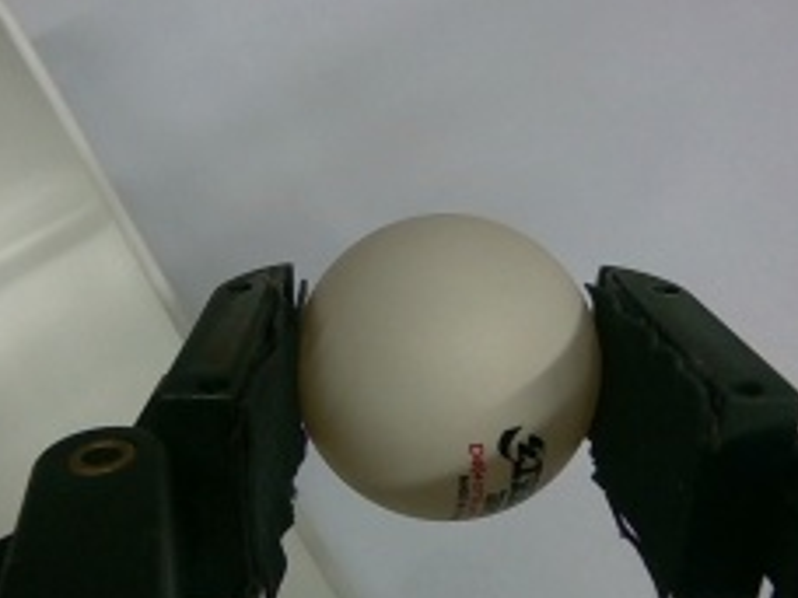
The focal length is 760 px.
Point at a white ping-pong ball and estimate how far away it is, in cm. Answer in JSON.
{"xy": [414, 407], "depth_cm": 8.6}
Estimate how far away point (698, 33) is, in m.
0.285
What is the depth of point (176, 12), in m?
0.275
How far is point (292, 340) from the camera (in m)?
0.098
